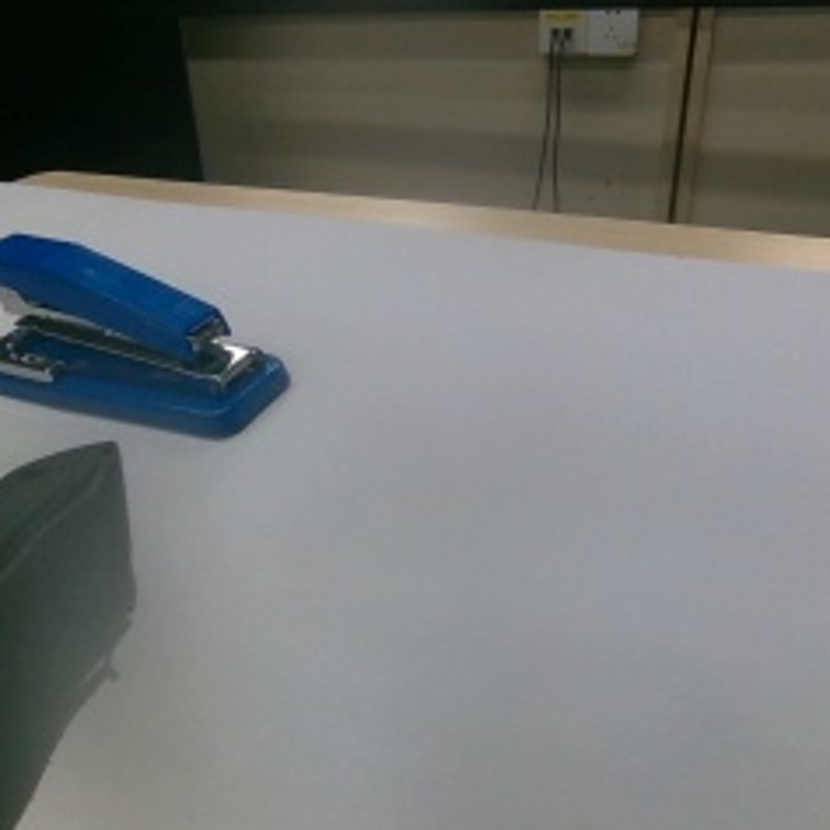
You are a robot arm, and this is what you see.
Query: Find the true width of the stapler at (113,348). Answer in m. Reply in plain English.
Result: The stapler at (113,348) has a width of 0.057 meters.
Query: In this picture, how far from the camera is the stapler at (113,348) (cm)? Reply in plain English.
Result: The z-distance from the camera to the stapler at (113,348) is 30.4 centimeters.
